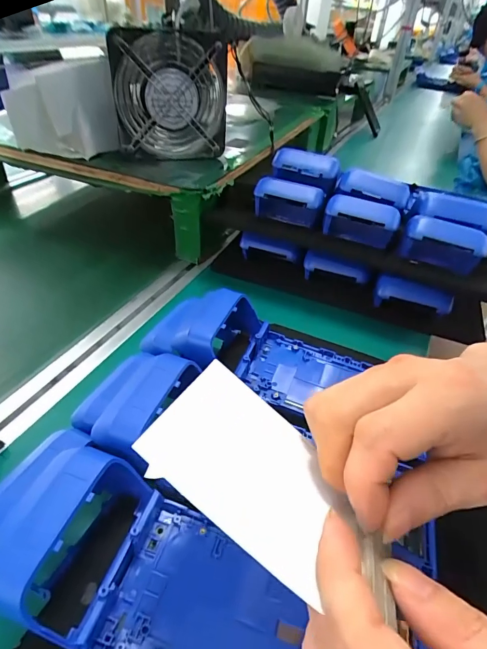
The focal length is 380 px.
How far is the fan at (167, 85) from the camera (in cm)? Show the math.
Endpoints: (166, 28), (166, 160)
Physical span ≈ 17.5 cm
Span in pixels = 160 − 28 = 132 px
Depth = focal length × physical span ÷ span in pixels = 380 × 17.5 ÷ 132 = 50.4 cm
